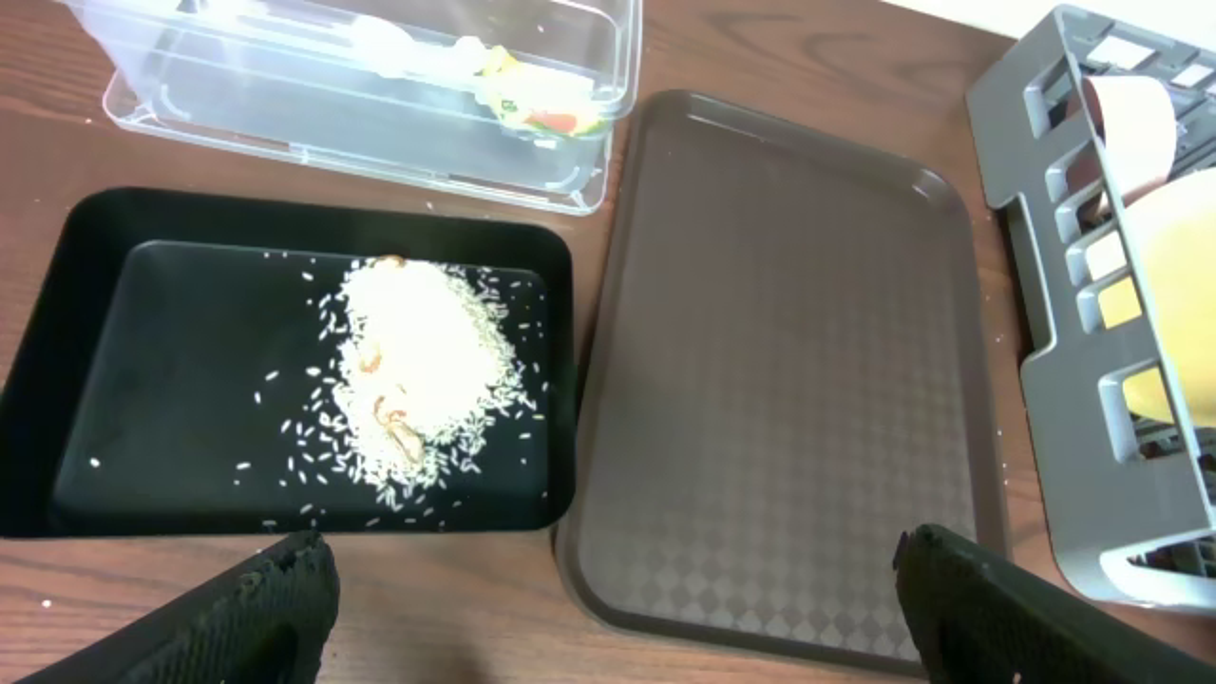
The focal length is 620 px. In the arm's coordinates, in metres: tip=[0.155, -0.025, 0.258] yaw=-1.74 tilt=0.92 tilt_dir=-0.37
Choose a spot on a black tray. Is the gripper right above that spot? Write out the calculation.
Black tray: pixel (175, 314)
Going straight down, the gripper lands at: (483, 608)
Offset right in the picture ~ -0.188 m
Offset up in the picture ~ 0.151 m
Picture right, in the arm's axes = (cos(yaw), sin(yaw)) = (cos(-1.74), sin(-1.74)) = (-0.168, -0.986)
Picture up, in the arm's axes = (-sin(yaw), cos(yaw)) = (0.986, -0.168)
Move = offset right * picture right + offset up * picture up = -0.188 * (-0.168, -0.986) + 0.151 * (0.986, -0.168) = (0.180, 0.160) m
Target = tip + move = (0.155, -0.025) + (0.180, 0.160) = (0.335, 0.135) m
Distance to move = sqrt(0.180**2 + 0.160**2) = 0.241 m
Lined up (within 0.02 m)? 0.241 >= 0.02, so no
